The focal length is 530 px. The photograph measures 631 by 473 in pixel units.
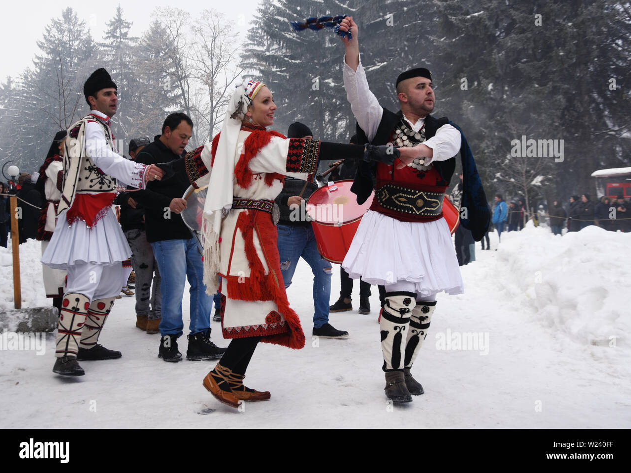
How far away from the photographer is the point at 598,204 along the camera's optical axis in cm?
1827

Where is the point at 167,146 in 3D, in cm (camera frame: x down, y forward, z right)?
(-86, 505, -143)

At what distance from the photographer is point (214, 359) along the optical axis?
186 inches

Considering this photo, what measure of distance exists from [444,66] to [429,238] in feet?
95.1

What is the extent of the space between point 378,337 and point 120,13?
54388mm

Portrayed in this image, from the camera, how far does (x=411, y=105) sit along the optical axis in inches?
149

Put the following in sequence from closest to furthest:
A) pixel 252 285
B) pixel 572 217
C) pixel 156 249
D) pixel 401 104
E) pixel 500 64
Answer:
1. pixel 252 285
2. pixel 401 104
3. pixel 156 249
4. pixel 572 217
5. pixel 500 64

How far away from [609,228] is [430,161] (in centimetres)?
1740

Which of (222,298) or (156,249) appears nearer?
(222,298)

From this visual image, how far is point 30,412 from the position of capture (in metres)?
3.35

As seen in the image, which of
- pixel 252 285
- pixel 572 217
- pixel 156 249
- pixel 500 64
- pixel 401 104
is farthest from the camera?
pixel 500 64

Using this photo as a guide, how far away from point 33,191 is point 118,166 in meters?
9.16

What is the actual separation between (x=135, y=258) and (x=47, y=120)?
4543cm

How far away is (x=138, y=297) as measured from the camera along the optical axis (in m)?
6.16

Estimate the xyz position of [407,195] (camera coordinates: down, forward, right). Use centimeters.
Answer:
(-29, 368, 64)

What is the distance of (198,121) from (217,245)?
3182cm

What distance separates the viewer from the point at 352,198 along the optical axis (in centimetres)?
538

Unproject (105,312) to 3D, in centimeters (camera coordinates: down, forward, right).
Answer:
(67, 467, -186)

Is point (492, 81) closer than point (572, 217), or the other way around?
point (572, 217)

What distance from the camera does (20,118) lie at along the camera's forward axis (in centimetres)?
5207

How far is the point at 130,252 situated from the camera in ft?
14.9

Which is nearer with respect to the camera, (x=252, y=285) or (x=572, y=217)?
(x=252, y=285)

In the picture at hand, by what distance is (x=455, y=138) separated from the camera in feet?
11.7
